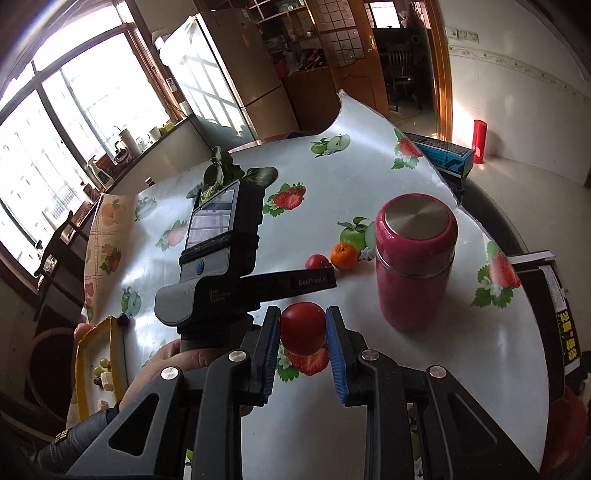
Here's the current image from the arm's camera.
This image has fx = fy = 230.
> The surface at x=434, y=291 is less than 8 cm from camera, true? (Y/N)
N
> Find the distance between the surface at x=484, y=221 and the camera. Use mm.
288
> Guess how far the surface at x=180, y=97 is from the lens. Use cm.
131.9
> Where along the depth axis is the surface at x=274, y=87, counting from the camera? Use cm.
144.2
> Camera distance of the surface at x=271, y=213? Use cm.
39.9
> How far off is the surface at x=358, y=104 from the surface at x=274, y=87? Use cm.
153.0
